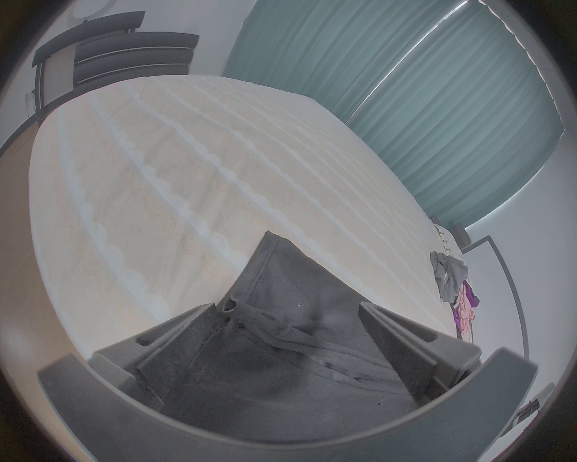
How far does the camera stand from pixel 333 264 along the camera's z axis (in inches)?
8.00

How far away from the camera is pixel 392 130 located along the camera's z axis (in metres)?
1.105

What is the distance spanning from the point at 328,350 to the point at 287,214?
0.547 ft

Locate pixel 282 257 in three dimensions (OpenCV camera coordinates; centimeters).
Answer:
(-0.6, 2.8, 16.4)

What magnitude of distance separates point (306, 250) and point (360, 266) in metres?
0.104

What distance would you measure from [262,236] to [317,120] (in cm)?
66.4

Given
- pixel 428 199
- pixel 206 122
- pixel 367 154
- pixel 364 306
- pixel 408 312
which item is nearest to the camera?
pixel 364 306

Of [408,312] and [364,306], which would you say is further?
[408,312]

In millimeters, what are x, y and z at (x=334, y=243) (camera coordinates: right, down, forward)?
(70, 18, 226)

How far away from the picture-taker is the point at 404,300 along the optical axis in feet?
0.827

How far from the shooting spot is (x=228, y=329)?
0.105m

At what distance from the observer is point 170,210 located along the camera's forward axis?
0.129 m

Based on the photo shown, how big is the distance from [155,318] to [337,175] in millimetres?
397

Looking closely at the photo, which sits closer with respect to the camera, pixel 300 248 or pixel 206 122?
pixel 300 248

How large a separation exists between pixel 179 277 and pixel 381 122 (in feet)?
5.630

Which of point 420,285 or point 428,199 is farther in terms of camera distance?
point 428,199

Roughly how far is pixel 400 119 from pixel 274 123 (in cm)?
143.4

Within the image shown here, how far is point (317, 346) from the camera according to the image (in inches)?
5.00

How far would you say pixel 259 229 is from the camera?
0.172 meters

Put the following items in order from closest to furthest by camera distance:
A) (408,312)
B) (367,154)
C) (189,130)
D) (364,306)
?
(364,306) → (189,130) → (408,312) → (367,154)

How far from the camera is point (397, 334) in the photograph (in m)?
0.053

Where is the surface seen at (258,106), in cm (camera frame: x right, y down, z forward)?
(-8.1, -34.8, 35.9)

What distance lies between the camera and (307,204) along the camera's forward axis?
239mm
